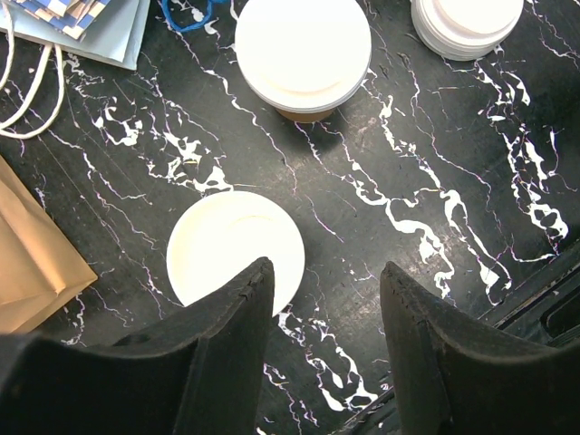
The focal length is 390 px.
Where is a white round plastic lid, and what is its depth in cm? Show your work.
Position in the image: (233, 228)
Edges: (168, 244), (304, 258)
Apparent size = sqrt((304 - 168)^2 + (258 - 244)^2) = 137 px
Real size ≈ 8.7 cm
Depth = focal length * real size / apparent size = 390 * 8.7 / 137 = 24.8 cm
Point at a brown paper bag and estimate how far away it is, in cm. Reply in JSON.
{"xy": [23, 271], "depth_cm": 26.1}
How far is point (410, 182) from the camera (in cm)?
35.1
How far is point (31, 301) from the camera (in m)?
0.260
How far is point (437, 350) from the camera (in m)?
0.072
